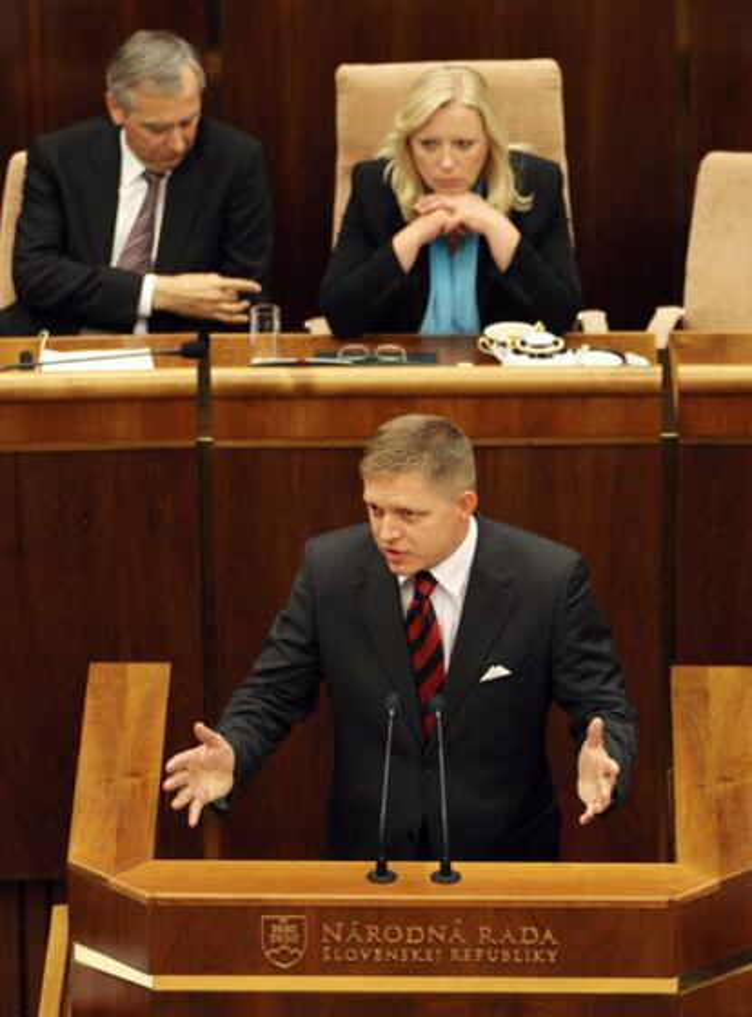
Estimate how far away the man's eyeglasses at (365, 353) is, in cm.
2015.3
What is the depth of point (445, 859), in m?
18.74
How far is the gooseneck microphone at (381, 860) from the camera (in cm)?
1874.5
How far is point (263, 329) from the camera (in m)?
20.19
